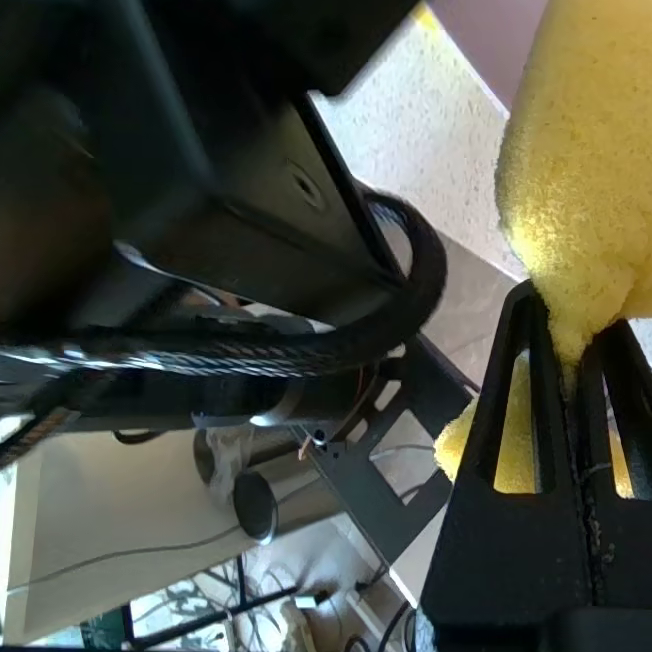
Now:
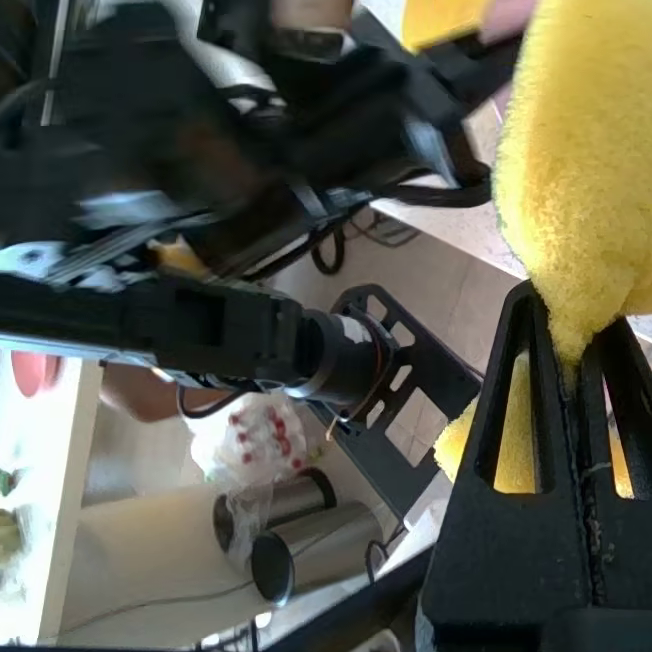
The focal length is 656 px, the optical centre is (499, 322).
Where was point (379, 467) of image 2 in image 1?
[361, 500]
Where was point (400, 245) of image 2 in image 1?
hidden
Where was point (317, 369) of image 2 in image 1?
[283, 397]
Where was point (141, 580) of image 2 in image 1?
[118, 517]
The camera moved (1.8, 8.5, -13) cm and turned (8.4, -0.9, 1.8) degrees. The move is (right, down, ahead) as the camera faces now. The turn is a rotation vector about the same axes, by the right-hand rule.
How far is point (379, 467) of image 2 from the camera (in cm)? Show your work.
In image 1: (361, 500)
Lens distortion: small
Corrected for the turn = (361, 500) rotated by (-8.4, 0.9, -1.8) degrees = (372, 612)
Shift in y = 612 - 467 = 145 px
Pixels from centre = 612 - 322 = 290 px
Depth = (focal length * move down - pixels from centre * move ahead) / shift = (656 * 8.5 - 290 * (-13)) / 145 = (5576 - (-3770)) / 145 = 9346 / 145 = 64.5 cm
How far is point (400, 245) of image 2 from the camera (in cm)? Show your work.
In image 1: hidden, so can't triangulate
Depth ~ 189.5 cm
